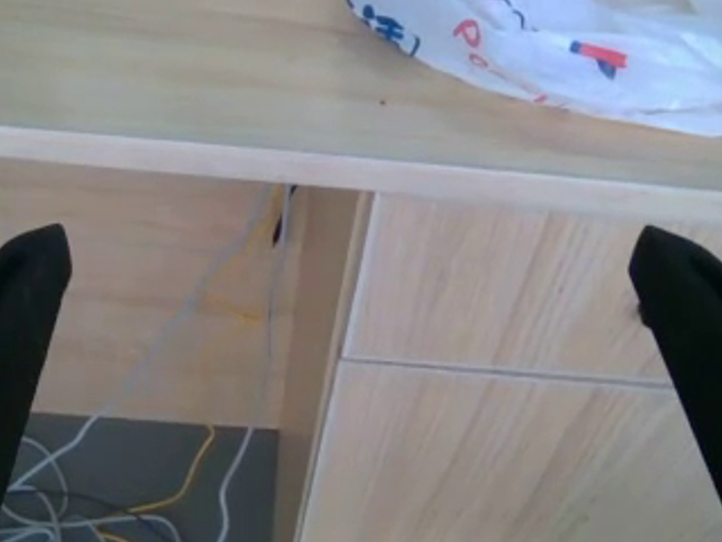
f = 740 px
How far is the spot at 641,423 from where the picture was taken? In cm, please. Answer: roughly 49.5 cm
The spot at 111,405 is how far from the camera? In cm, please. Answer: roughly 121.0 cm
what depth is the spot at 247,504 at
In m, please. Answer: roughly 1.156 m
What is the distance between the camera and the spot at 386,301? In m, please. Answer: roughly 0.410 m
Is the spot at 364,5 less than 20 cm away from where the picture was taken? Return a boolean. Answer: false
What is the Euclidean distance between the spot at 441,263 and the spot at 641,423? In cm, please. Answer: roughly 20.3 cm
